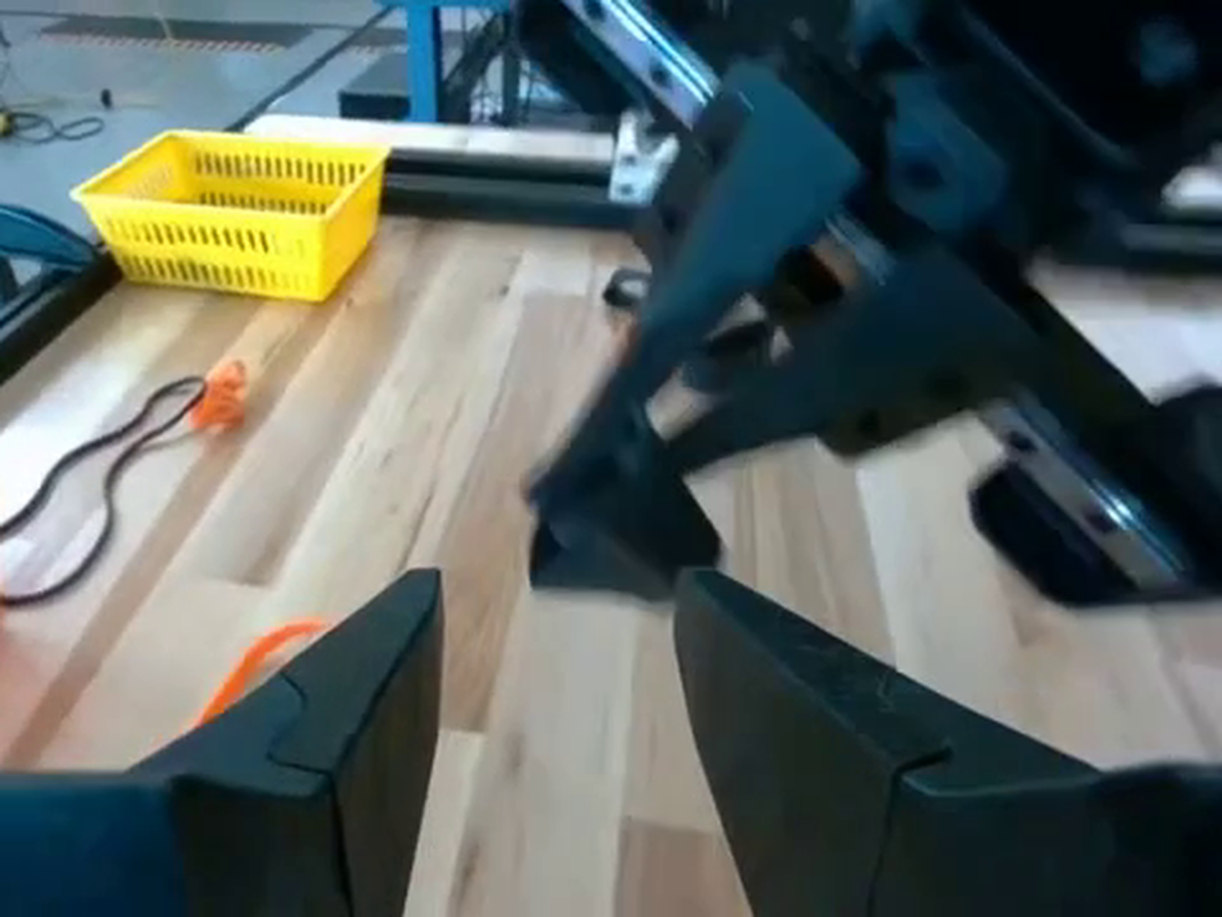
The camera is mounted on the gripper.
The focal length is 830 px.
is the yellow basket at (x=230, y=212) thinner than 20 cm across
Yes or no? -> Yes
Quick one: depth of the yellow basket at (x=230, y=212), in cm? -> 43.4
